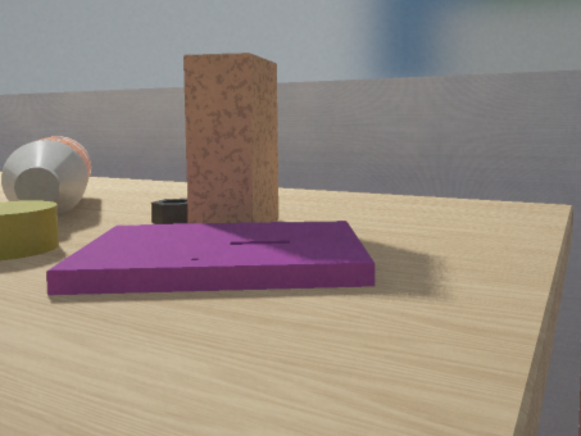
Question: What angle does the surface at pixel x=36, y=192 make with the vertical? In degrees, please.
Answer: About 0 deg.

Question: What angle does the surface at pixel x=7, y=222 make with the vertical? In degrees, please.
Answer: About 0 deg.

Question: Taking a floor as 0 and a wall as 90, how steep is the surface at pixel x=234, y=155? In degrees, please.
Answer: About 90 deg.

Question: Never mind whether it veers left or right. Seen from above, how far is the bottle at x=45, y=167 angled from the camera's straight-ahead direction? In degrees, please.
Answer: About 18 deg.

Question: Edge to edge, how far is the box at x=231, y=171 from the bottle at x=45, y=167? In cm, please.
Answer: About 11 cm.

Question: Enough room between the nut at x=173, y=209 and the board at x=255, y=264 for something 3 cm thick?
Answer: Yes.

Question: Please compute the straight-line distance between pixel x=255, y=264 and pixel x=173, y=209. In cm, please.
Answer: About 18 cm.

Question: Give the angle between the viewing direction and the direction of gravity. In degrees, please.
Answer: About 80 deg.

